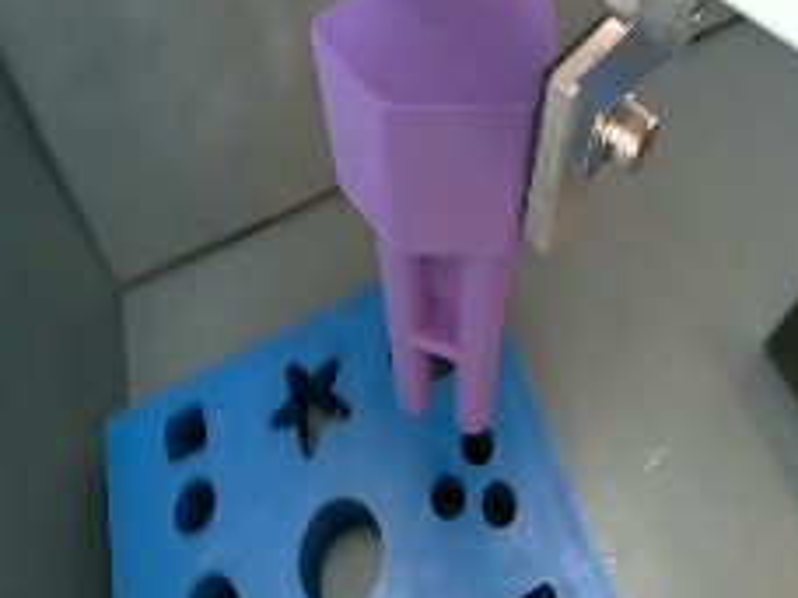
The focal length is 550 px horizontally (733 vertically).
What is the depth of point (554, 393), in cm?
36.1
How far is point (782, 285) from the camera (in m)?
0.386
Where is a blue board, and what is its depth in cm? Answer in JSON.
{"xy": [215, 498], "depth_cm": 31.9}
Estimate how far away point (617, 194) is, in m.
0.427
